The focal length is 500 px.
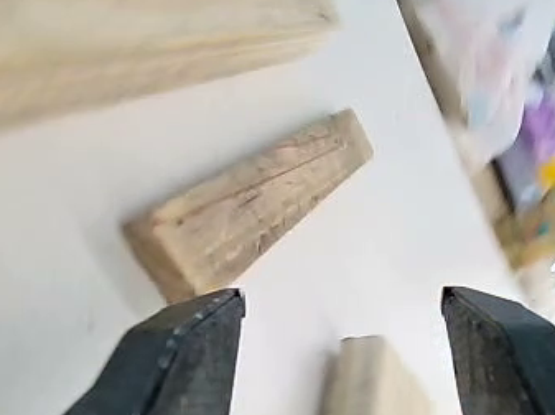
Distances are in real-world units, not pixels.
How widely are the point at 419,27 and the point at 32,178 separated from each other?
0.40 meters

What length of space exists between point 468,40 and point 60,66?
0.40 meters

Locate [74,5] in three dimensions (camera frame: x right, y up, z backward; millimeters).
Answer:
(-37, 36, -104)

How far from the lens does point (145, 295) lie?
123 mm

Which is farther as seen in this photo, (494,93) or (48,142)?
(494,93)

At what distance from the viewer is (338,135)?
0.23 m

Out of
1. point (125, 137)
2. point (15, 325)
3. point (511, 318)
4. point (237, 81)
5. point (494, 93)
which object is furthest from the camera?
point (494, 93)

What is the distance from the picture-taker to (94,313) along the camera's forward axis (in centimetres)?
11.1

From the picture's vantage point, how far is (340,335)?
0.625 ft

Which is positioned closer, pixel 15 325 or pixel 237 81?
pixel 15 325

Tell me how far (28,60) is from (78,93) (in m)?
0.03

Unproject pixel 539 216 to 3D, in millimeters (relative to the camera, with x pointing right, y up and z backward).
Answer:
(275, -8, -506)

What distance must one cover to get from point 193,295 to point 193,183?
1.53 inches

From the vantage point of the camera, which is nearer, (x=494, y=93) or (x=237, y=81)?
(x=237, y=81)

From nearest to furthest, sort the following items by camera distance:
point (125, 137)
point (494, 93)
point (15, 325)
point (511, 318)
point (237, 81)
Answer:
point (511, 318) < point (15, 325) < point (125, 137) < point (237, 81) < point (494, 93)

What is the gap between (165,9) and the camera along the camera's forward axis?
12.7 centimetres

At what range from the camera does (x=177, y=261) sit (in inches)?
4.87

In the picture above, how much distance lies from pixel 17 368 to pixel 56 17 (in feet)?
0.21

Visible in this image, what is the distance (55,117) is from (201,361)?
7.3cm

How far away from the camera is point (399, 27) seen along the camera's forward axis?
421 mm

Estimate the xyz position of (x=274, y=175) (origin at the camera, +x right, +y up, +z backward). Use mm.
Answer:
(-1, 10, -173)

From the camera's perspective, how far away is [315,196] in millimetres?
196

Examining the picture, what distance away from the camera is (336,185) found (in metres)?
0.22
